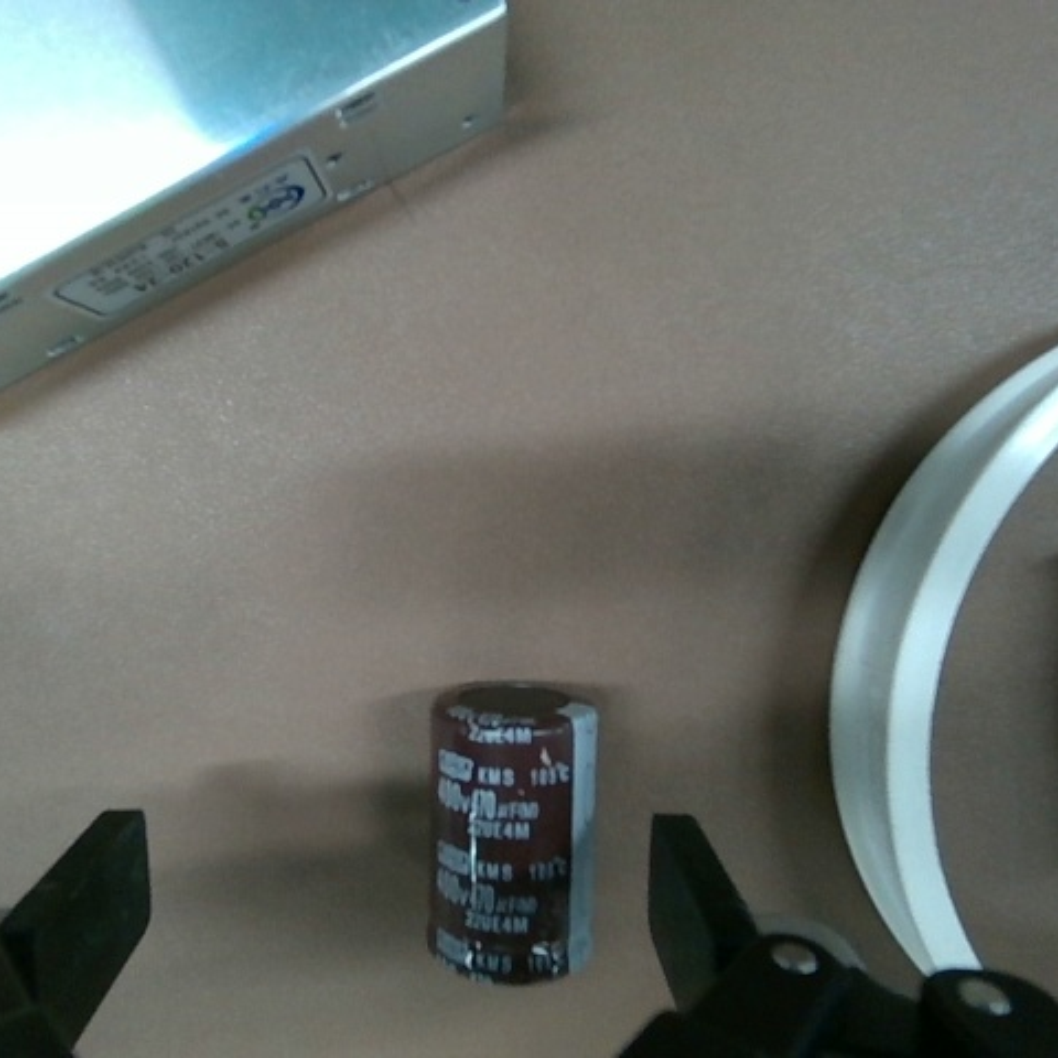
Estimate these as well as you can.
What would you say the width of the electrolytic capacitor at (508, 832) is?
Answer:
approx. 2.9 centimeters
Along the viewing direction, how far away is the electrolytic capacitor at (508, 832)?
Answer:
approx. 14.6 centimeters
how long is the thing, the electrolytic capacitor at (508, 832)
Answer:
approx. 5.2 centimeters
